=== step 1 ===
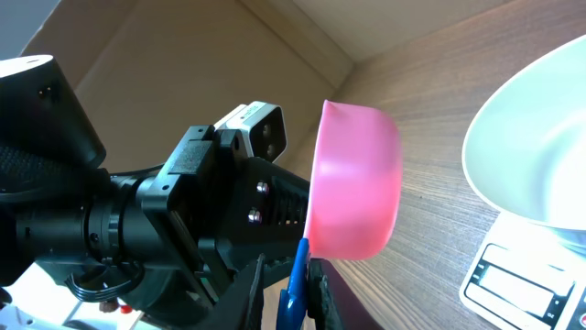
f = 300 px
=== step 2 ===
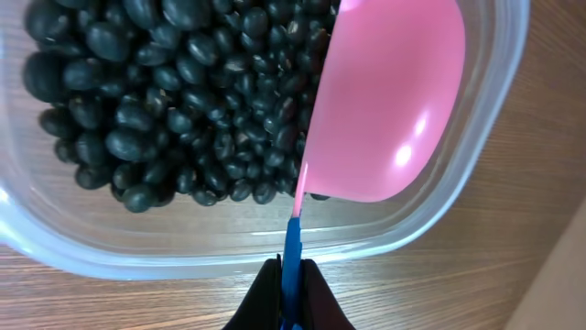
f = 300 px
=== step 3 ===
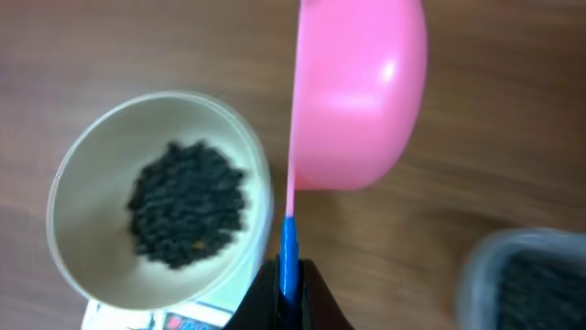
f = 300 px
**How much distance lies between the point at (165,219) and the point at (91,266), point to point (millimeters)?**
roughly 65 mm

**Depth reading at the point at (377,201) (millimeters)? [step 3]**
Roughly 307 mm from the viewpoint.

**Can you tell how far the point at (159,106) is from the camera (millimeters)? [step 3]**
253 mm from the camera.

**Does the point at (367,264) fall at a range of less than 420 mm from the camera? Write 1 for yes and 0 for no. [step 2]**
1

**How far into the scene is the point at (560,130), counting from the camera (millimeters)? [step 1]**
Estimated at 254 mm.

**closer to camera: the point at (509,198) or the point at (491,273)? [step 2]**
The point at (509,198) is nearer.

